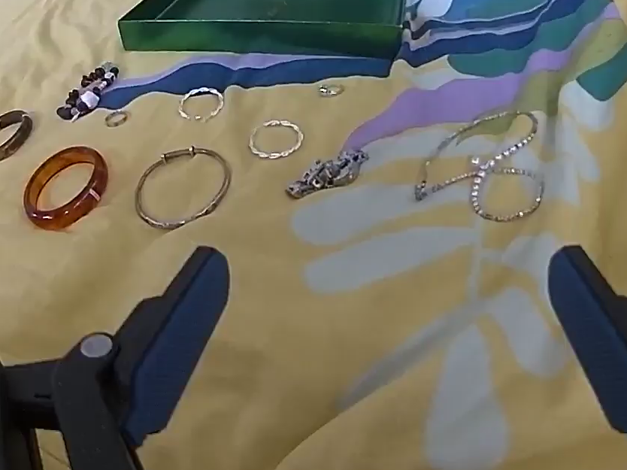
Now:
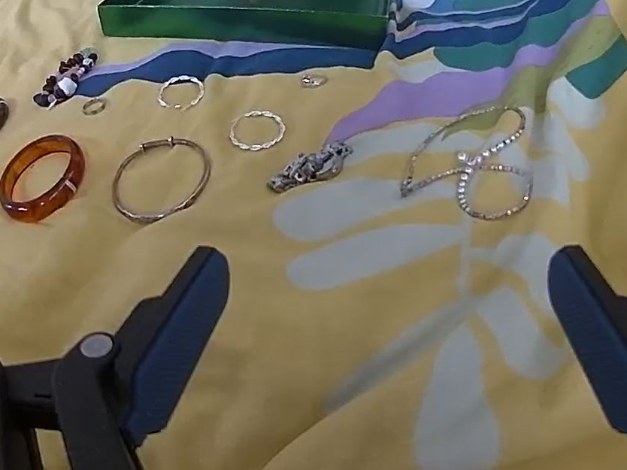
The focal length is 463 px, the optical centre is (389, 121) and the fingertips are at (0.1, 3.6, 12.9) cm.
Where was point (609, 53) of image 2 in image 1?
[619, 56]
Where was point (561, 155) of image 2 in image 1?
[572, 157]
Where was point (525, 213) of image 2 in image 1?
[536, 214]
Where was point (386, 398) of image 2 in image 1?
[397, 396]
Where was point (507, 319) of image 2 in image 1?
[516, 318]
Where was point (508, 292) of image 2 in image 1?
[518, 292]
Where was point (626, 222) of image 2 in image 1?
out of view
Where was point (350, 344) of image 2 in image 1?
[364, 344]
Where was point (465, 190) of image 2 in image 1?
[478, 193]
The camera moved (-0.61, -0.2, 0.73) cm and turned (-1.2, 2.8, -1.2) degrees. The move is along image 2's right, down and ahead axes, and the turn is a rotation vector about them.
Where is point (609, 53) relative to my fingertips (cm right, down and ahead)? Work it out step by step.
Match in image 1: (619, 56)
Lens distortion: too large to triangulate
Estimated depth ≈ 31.5 cm
Right of the camera ≈ 16.4 cm
Down from the camera ≈ -5.0 cm
From the fingertips = (right, down, depth) − fingertips = (16.4, -5.0, 31.5) − (0.1, 3.6, 12.9) = (16.3, -8.6, 18.6) cm
Would the fingertips close on that exact spot? no
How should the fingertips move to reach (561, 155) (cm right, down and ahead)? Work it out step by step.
Match in image 1: (572, 157)
Lens distortion: too large to triangulate
Estimated depth ≈ 27.4 cm
Right of the camera ≈ 10.8 cm
Down from the camera ≈ 2.1 cm
From the fingertips = (right, down, depth) − fingertips = (10.8, 2.1, 27.4) − (0.1, 3.6, 12.9) = (10.7, -1.5, 14.5) cm
Would the fingertips close on that exact spot? no
